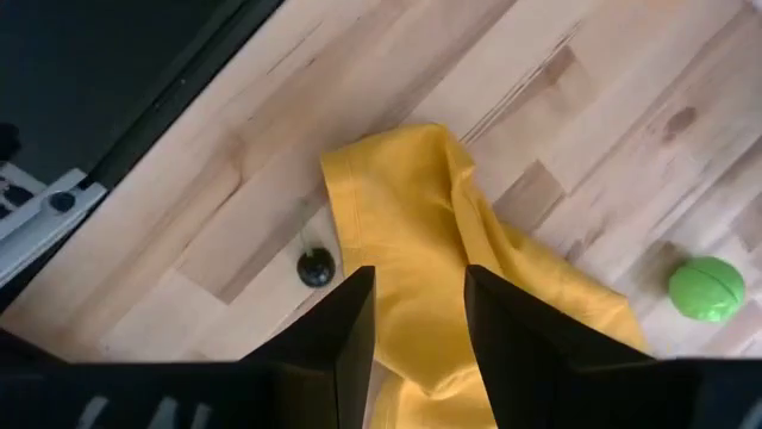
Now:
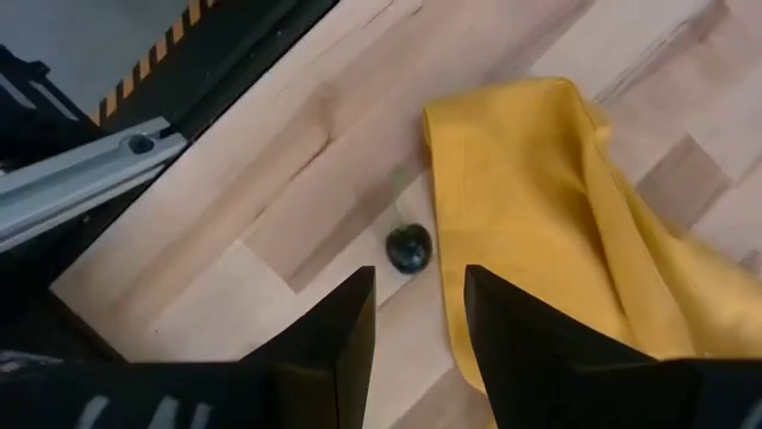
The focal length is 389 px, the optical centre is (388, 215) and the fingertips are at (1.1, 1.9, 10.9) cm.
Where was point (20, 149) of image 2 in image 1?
out of view
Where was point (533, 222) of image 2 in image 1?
[414, 244]
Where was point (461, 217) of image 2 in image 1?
[356, 243]
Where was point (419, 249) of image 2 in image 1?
[325, 270]
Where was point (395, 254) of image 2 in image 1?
[305, 275]
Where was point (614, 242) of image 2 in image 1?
[473, 254]
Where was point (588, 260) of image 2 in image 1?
[455, 269]
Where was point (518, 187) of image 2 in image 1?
[402, 217]
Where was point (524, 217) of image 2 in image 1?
[407, 240]
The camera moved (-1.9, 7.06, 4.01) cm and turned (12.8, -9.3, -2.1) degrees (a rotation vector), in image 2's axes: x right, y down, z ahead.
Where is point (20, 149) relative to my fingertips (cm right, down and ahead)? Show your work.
In image 1: out of view, so can't triangulate
Depth ≈ 19.9 cm
Right of the camera ≈ -19.1 cm
Down from the camera ≈ -3.4 cm
From the fingertips = (right, down, depth) − fingertips = (-19.1, -3.4, 19.9) − (1.1, 1.9, 10.9) = (-20.2, -5.3, 9.0) cm
Would the fingertips close on that exact spot? no
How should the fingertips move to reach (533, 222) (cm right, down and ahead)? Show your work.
In image 1: (414, 244)
Lens distortion: small
Corrected for the turn = (414, 244) rotated by (-12.8, 9.3, 2.1) degrees = (479, 339)
Parallax in y = 339 − 222 = 117 px
Pixels from centre = 339 − 215 = 124 px
Depth = (focal length × move down − pixels from centre × move ahead) ÷ parallax = (389 × 7.06 − 124 × 4.01) ÷ 117 = (2746.34 − 497.24) ÷ 117 = 2249.1 ÷ 117 = 19.2 cm
Right of the camera = (x − centre x) × depth ÷ focal length = (533 − 388) × 19.2 ÷ 389 = 7.2 cm
Down from the camera = (y − centre y) × depth ÷ focal length = (222 − 215) × 19.2 ÷ 389 = 0.3 cm
From the fingertips = (right, down, depth) − fingertips = (7.2, 0.3, 19.2) − (1.1, 1.9, 10.9) = (6.1, -1.6, 8.3) cm
Would the fingertips close on that exact spot? no
